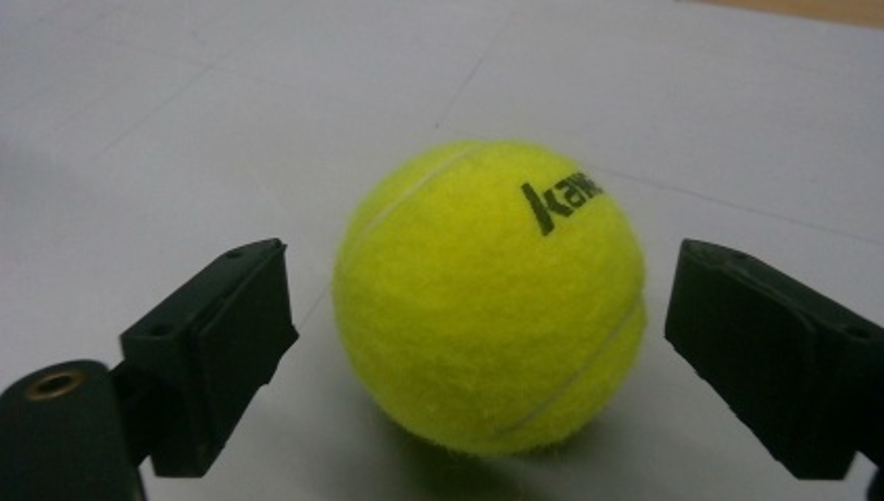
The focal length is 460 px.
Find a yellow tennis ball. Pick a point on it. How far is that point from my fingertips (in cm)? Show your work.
Where the fingertips would meet: pixel (477, 276), depth ~ 11.2 cm
Yellow tennis ball: pixel (490, 251), depth ~ 7.2 cm
Forward = object depth - fingertip depth = 7.2 - 11.2 = -4.0 cm
Right of the fingertips ~ -0.1 cm
Down from the fingertips ~ -0.6 cm
Total distance = sqrt(forward**2 + right**2 + down**2) = sqrt((-4.0)**2 + (-0.1)**2 + (-0.6)**2) = 4.0 cm
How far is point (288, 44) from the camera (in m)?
0.23
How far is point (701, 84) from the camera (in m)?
0.20
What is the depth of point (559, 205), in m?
0.08
